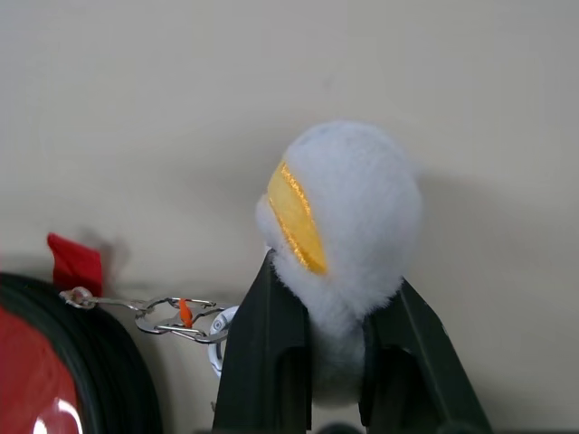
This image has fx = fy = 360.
the surface at [336, 244] / the surface at [295, 170] distance:
1.8 centimeters
the surface at [295, 170] depth from viewpoint:
7.3 centimeters
the surface at [336, 244] range from camera:
6.4 centimeters
the surface at [283, 201] camera range:
7.3 centimeters
farther one between the surface at [116, 288] and the surface at [338, 241]:
The surface at [116, 288]
the surface at [207, 365] distance from lens:
13.1 centimeters
the surface at [204, 376] camera range:
13.0 centimeters
